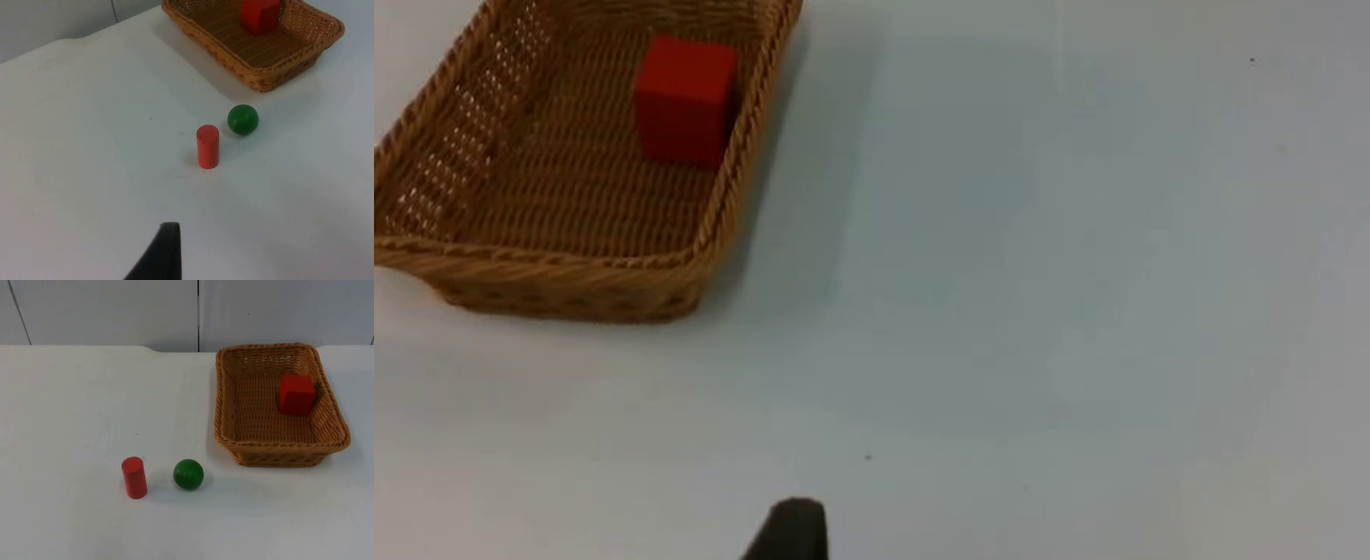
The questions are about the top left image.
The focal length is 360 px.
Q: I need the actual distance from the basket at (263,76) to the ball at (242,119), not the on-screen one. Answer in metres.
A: 0.073 m.
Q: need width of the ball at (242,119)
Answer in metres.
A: 0.044 m.
